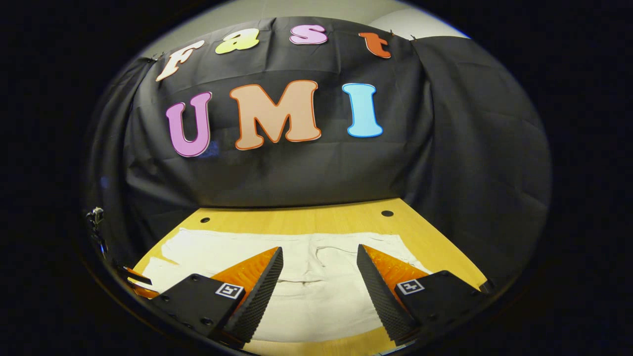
Is it the surface at [303, 64] or the surface at [186, 182] that's farther from the camera? Format: JSON
Answer: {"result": "surface at [186, 182]"}
The surface at [415, 128] to the surface at [303, 64], how far? Use centimeters. Format: JSON
Answer: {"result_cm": 60.6}
Is the camera more than 80 centimetres away from the surface at [304, 119]? Format: JSON
Answer: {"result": false}
